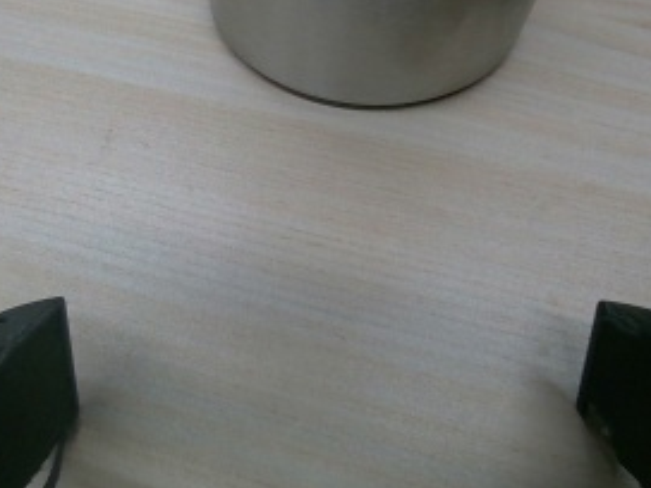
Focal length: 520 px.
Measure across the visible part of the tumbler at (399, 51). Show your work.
Real size ≈ 7.2 cm
Opposite edges: (230, 51), (510, 51)
Size in pixels = 510 - 230 = 280 px
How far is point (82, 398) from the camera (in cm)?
9.9
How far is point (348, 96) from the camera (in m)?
0.128
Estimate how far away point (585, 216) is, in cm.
11.7
